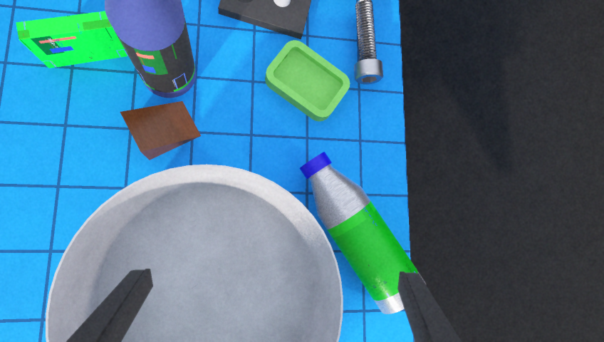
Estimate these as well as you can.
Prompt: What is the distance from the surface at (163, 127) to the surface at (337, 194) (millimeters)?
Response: 177 mm.

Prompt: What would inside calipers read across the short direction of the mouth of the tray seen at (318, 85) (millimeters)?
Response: 43 mm.

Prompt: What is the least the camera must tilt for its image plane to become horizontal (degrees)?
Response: 14 deg.

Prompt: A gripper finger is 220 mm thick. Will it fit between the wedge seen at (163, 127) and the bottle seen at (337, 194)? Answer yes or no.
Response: No.

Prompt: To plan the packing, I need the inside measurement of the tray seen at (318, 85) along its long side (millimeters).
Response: 67 mm.

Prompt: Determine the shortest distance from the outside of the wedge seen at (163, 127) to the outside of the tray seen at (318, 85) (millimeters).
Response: 87 mm.

